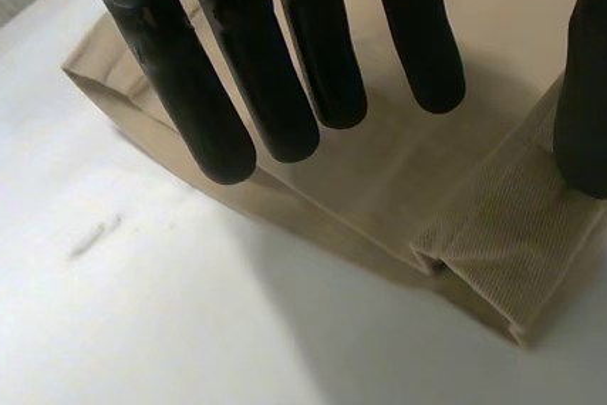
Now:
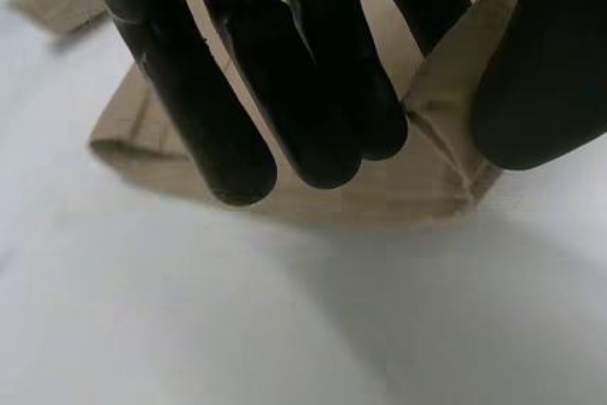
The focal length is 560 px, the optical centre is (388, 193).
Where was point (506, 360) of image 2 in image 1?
out of view
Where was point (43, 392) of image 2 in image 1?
out of view
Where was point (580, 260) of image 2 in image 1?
out of view
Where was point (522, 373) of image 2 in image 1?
out of view
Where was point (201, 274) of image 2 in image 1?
[333, 292]
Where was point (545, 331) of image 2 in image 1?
out of view
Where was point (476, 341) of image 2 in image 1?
out of view
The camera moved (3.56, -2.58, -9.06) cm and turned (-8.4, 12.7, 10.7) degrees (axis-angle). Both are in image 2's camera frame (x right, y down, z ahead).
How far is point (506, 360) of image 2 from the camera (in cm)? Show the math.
Same point in image 1: out of view, so can't triangulate
Estimated depth ~ 20.1 cm
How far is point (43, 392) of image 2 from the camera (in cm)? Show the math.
Same point in image 1: out of view, so can't triangulate
Estimated depth ~ 25.6 cm
